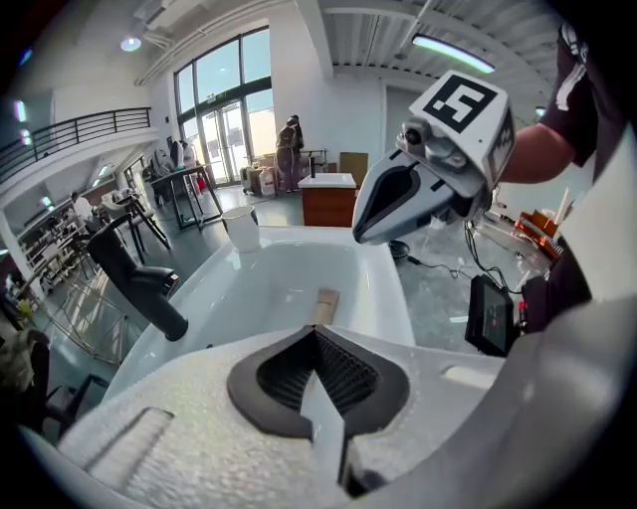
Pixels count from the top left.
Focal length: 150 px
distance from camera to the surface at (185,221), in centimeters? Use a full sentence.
The surface at (185,221) appears at a camera distance of 182.3 cm.

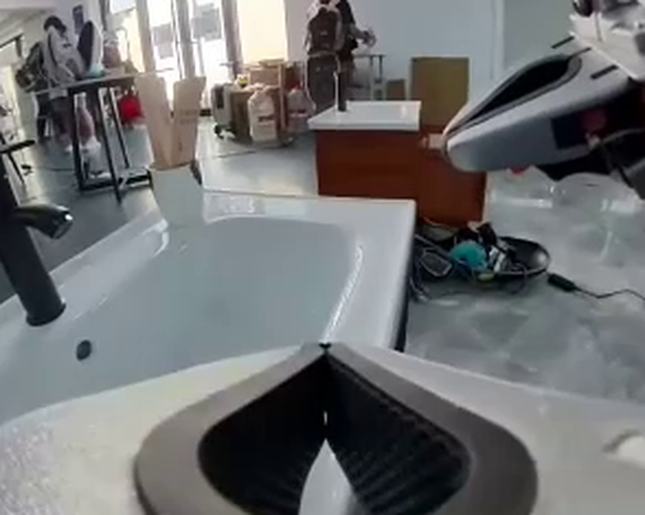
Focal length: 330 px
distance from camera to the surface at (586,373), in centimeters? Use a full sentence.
The surface at (586,373) appears at a camera distance of 101.4 cm.

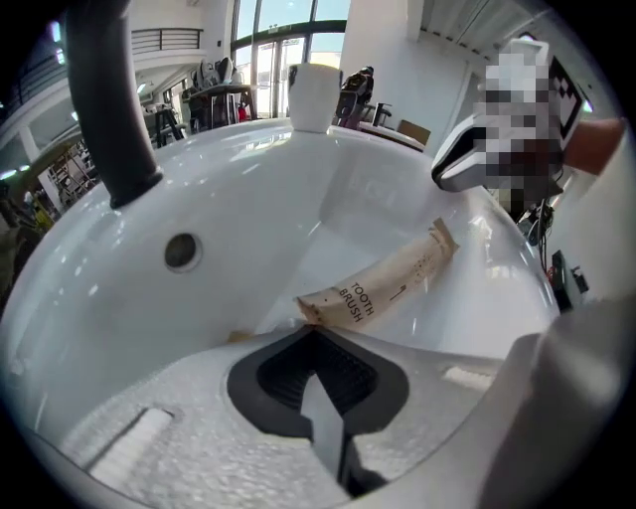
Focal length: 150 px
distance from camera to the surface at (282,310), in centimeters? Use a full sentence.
The surface at (282,310) appears at a camera distance of 15.0 cm.

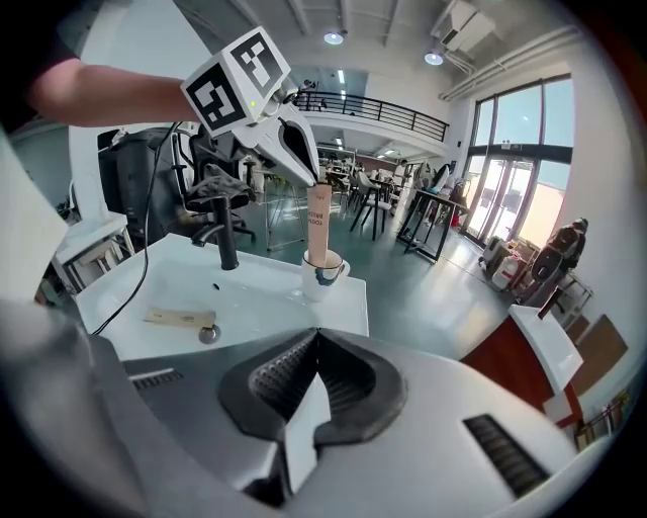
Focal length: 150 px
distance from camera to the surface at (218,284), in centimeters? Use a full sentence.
The surface at (218,284) appears at a camera distance of 33.0 cm.

